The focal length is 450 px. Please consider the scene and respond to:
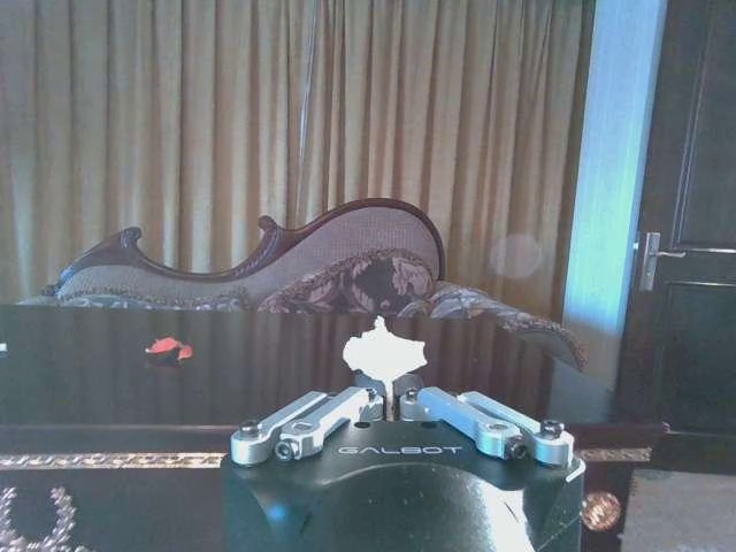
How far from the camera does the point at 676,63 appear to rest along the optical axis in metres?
1.701

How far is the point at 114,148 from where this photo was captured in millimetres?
2306

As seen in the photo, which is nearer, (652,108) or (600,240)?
(652,108)

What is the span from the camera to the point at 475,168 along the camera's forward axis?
8.559 feet

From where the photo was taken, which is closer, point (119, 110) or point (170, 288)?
point (170, 288)

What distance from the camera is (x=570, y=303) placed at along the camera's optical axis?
2.268 metres

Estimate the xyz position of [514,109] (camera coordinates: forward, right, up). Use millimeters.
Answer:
(2575, 874, 974)

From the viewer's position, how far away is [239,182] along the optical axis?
2.417m

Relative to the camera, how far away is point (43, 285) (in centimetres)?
236.8

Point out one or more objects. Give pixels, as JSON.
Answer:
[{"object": "pinched white scrap", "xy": [388, 351]}]

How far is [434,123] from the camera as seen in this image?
8.356 feet

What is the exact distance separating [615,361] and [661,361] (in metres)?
0.168

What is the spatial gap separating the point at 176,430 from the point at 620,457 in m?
0.431

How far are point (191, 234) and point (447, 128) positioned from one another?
154.0 cm

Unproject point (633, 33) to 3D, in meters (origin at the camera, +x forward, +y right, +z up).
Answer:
(1.893, 1.149, 1.042)

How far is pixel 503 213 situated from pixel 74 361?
245.5 cm

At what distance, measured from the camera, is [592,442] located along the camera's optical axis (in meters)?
0.445

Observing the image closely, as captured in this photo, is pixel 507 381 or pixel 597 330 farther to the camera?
pixel 597 330
